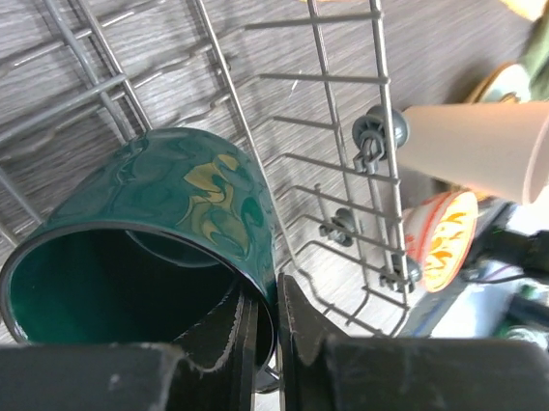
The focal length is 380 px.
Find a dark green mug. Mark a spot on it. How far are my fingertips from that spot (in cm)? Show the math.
Where the fingertips would meet: pixel (265, 280), depth ~ 14.9 cm
Dark green mug: pixel (160, 205), depth ~ 11.6 cm
Forward = object depth - fingertip depth = 11.6 - 14.9 = -3.3 cm
Right of the fingertips ~ -3.1 cm
Down from the fingertips ~ -2.7 cm
Total distance = sqrt(forward**2 + right**2 + down**2) = sqrt((-3.3)**2 + (-3.1)**2 + (-2.7)**2) = 5.3 cm
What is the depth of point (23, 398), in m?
0.031
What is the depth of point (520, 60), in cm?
55.5
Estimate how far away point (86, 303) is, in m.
0.156
